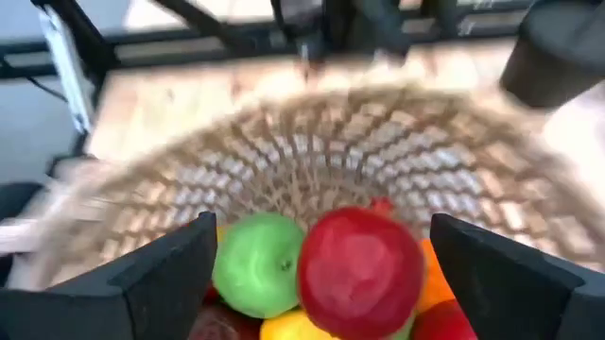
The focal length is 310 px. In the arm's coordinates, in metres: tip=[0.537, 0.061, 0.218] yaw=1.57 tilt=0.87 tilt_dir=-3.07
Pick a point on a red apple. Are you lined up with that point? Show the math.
Red apple: at (360, 270)
Where the gripper would land if lowered straight down: (330, 268)
Gap right in the image ≈ 0.017 m
Gap up in the image ≈ -0.002 m
Image right, in the arm's axes = (cos(yaw), sin(yaw)) = (cos(1.57), sin(1.57)) = (0.001, 1.000)
Image up, in the arm's axes = (-sin(yaw), cos(yaw)) = (-1.000, 0.001)
Move = gap right · image right + gap up · image up = 0.017 · (0.001, 1.000) + (-0.002) · (-1.000, 0.001) = (0.002, 0.017) m
Goal = tip + move = (0.537, 0.061) + (0.002, 0.017) = (0.539, 0.078) m
Length of the move = √(0.002² + 0.017²) = 0.017 m
Lined up (within 0.02 m)? 0.017 < 0.02, so yes
